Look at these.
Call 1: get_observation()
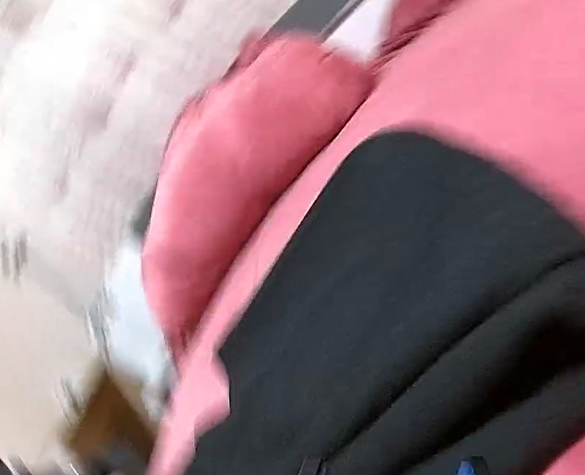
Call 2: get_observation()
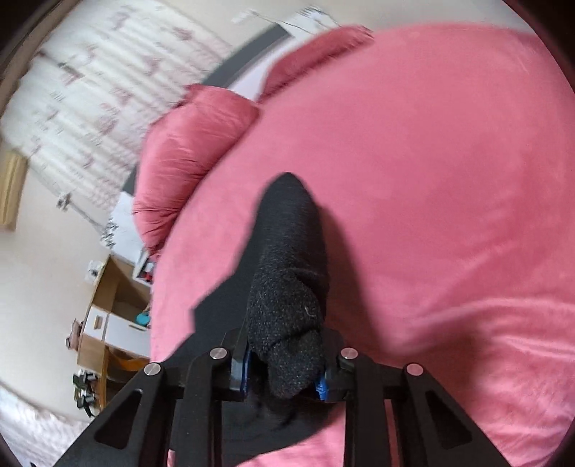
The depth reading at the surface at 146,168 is 2.9ft.
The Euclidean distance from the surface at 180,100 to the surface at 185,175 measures 2.9ft.
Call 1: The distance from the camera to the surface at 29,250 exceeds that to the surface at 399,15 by 2.1ft.
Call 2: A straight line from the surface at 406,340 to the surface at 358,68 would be 2.6ft long.
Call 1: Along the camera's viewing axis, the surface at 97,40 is 5.7ft out.
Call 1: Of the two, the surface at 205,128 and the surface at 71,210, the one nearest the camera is the surface at 205,128.
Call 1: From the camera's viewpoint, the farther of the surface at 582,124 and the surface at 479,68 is the surface at 479,68.
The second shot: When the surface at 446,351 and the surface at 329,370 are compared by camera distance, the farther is the surface at 446,351.
